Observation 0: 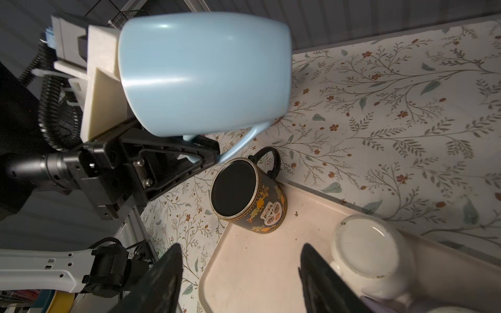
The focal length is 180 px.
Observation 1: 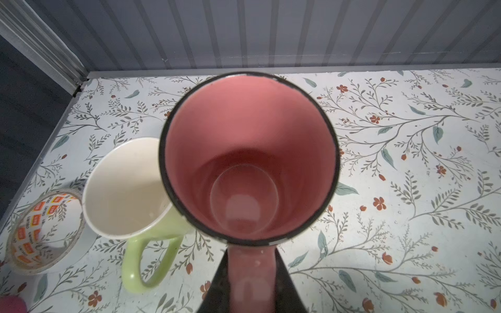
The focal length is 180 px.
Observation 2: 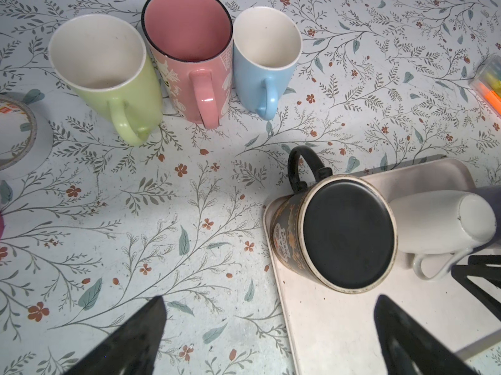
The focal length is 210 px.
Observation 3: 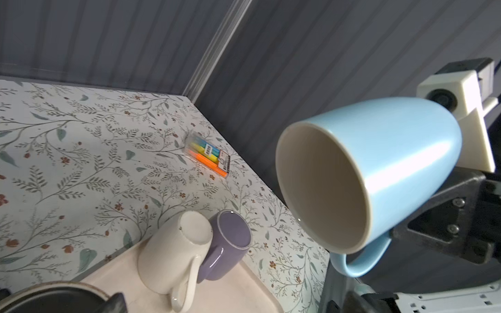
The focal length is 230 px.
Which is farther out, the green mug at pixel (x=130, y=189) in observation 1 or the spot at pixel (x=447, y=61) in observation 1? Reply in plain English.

Of the pair the green mug at pixel (x=130, y=189) in observation 1 and the spot at pixel (x=447, y=61) in observation 1, the one farther out is the spot at pixel (x=447, y=61) in observation 1.

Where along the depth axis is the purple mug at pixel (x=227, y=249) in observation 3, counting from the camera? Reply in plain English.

From the look of it, the purple mug at pixel (x=227, y=249) in observation 3 is 34.6cm from the camera.

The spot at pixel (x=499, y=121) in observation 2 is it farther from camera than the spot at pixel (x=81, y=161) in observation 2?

yes

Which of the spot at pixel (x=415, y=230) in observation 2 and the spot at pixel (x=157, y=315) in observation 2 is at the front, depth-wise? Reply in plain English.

Between the spot at pixel (x=415, y=230) in observation 2 and the spot at pixel (x=157, y=315) in observation 2, the lens is nearest to the spot at pixel (x=157, y=315) in observation 2.

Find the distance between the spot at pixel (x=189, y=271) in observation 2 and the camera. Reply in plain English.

The spot at pixel (x=189, y=271) in observation 2 has a depth from the camera of 27.4cm.

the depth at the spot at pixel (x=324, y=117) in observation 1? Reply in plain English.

The camera is separated from the spot at pixel (x=324, y=117) in observation 1 by 9.4cm.

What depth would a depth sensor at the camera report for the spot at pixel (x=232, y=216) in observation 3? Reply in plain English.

From the look of it, the spot at pixel (x=232, y=216) in observation 3 is 39.7cm from the camera.

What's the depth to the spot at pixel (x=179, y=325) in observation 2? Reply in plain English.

The estimated depth of the spot at pixel (x=179, y=325) in observation 2 from the camera is 26.0cm.

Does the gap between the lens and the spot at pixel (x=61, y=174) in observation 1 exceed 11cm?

yes

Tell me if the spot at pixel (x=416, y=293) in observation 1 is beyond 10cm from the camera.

yes

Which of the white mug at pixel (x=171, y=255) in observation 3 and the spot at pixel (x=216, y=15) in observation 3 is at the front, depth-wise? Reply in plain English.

In the comparison between the white mug at pixel (x=171, y=255) in observation 3 and the spot at pixel (x=216, y=15) in observation 3, the closer to the camera is the white mug at pixel (x=171, y=255) in observation 3.

